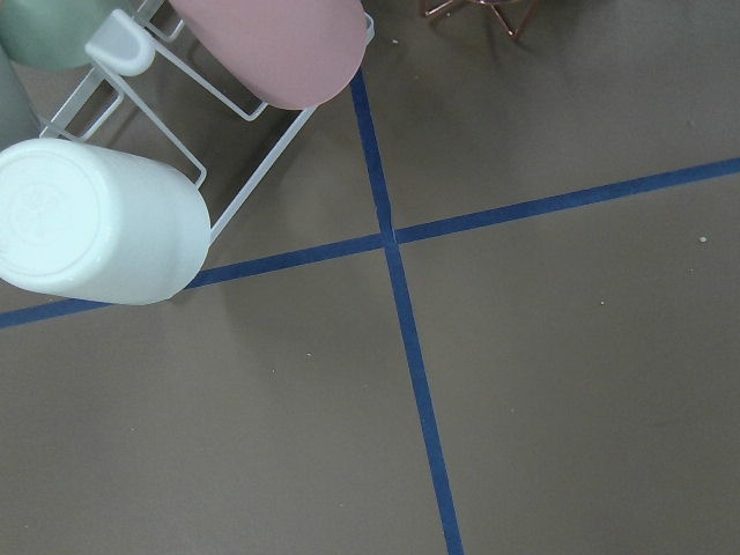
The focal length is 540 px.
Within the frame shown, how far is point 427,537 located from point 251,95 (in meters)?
0.311

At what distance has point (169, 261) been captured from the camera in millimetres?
241

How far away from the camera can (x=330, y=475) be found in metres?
0.352

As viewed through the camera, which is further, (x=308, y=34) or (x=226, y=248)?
(x=226, y=248)

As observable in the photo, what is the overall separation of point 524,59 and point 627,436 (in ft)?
0.831

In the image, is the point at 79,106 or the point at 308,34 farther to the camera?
the point at 79,106

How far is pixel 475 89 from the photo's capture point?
35.3 centimetres

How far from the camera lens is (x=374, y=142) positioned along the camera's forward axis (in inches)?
13.96

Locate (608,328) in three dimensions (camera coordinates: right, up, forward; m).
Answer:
(0.154, -0.031, 0.347)

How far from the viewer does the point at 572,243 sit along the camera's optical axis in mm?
349

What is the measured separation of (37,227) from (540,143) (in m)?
0.288

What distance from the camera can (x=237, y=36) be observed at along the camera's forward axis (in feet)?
0.751

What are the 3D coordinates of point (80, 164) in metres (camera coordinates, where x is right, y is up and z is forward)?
(-0.107, 0.043, 0.197)

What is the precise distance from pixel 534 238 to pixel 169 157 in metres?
0.247

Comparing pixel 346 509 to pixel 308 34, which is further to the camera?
pixel 346 509

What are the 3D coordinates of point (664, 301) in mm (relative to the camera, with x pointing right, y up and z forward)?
(189, -13, 346)

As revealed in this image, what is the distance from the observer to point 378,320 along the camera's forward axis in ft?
1.158

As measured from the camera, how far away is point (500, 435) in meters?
0.348

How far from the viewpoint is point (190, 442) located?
356 millimetres

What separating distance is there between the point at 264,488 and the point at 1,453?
180 millimetres

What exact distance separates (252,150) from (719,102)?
0.306 metres
